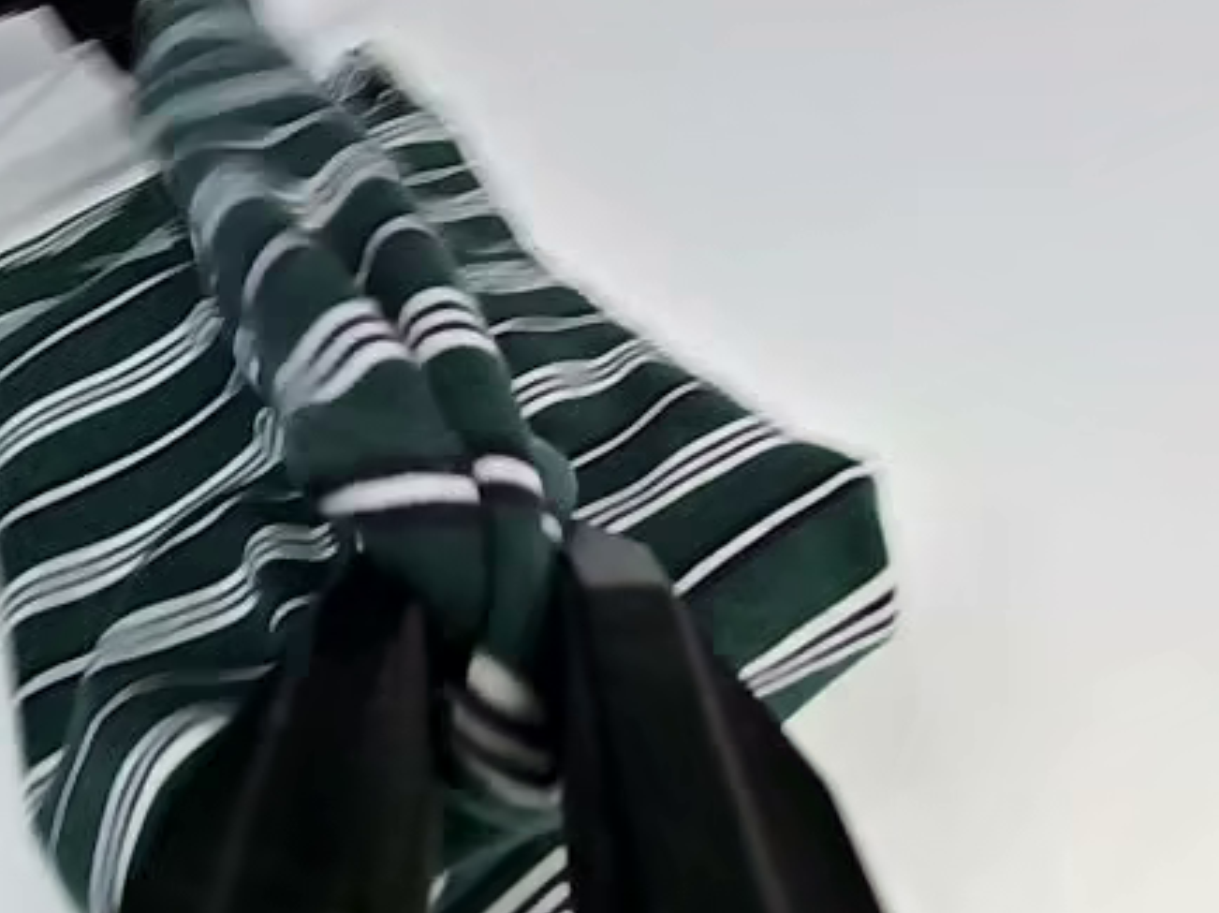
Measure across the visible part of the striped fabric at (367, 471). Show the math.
Physical span ≈ 14.9 cm
Edge pixels: (51, 853), (539, 265)
Apparent span = √((539 - 51)² + (853 - 265)²) = 764 px
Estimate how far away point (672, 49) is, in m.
0.239
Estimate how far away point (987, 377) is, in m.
0.155
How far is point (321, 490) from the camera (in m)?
0.086
